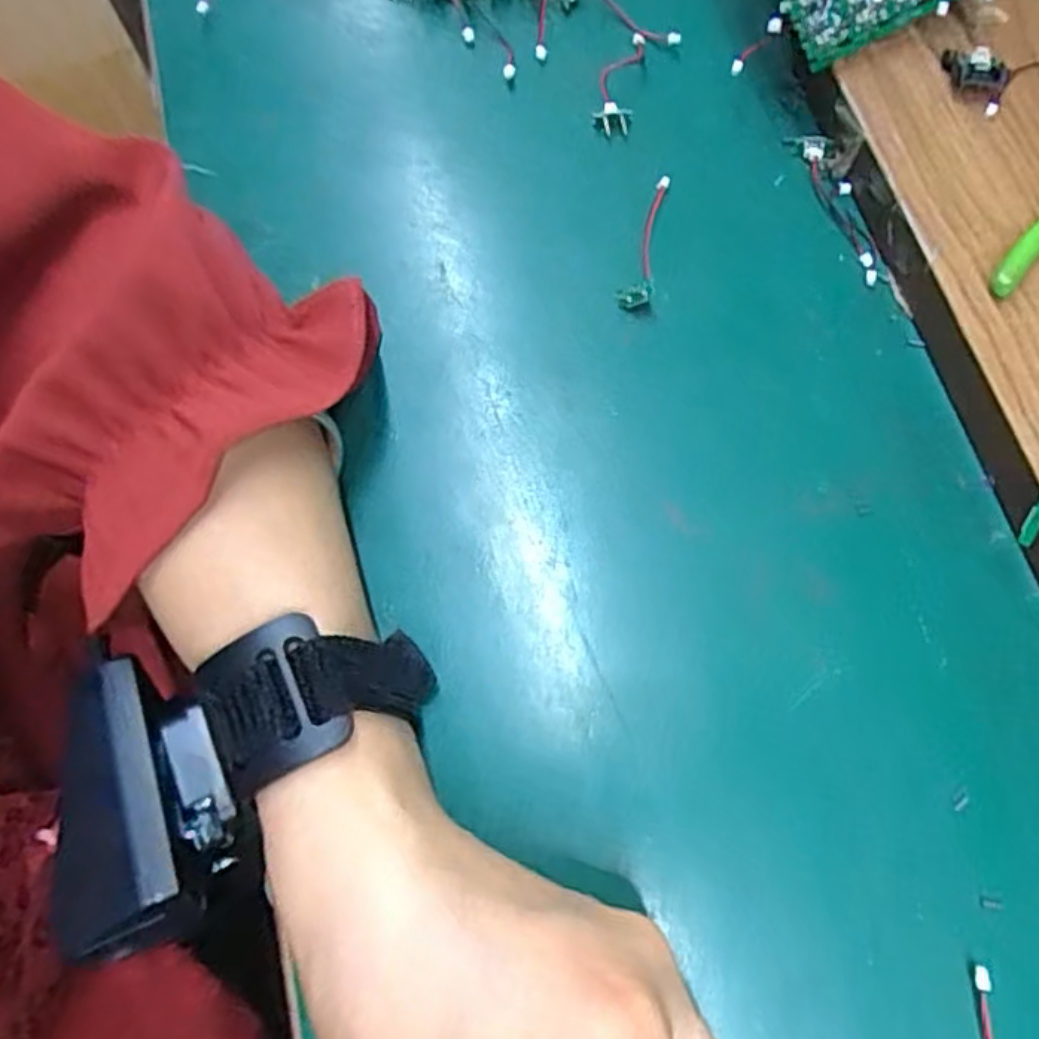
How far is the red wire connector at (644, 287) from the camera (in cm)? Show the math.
Opposite edges: (663, 175), (641, 314)
Physical size ≈ 5.5 cm
Apparent size = √((663 - 641)² + (314 - 175)²) = 141 px
Focal length ≈ 840 px
Depth = focal length · physical size / apparent size = 840 · 5.5 / 141 = 32.8 cm
